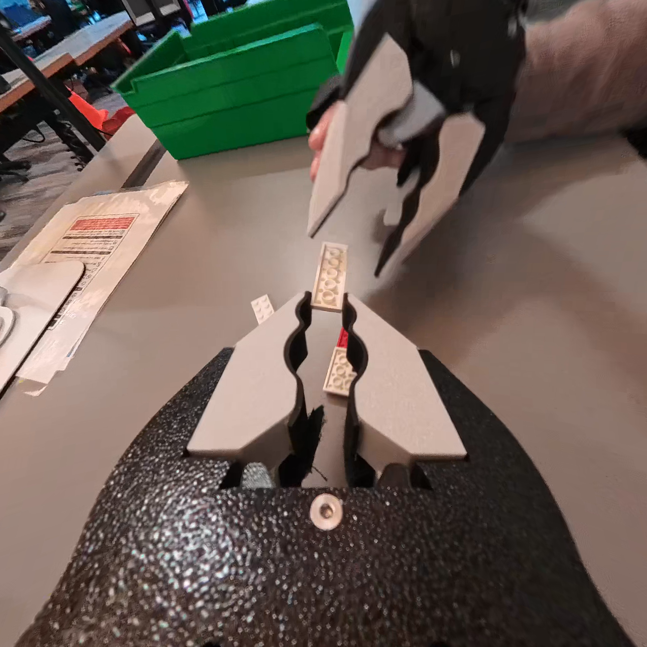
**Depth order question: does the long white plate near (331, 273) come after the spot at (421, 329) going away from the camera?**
no

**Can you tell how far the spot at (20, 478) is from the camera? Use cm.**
It's 20.9 cm away.

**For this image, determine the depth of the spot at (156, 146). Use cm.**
Around 48.4 cm.

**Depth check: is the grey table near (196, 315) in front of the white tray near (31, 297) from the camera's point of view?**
yes

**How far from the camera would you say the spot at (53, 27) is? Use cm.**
Estimated at 343.0 cm.

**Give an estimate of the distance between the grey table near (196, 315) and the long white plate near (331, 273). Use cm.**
It comes to 16.3 cm.

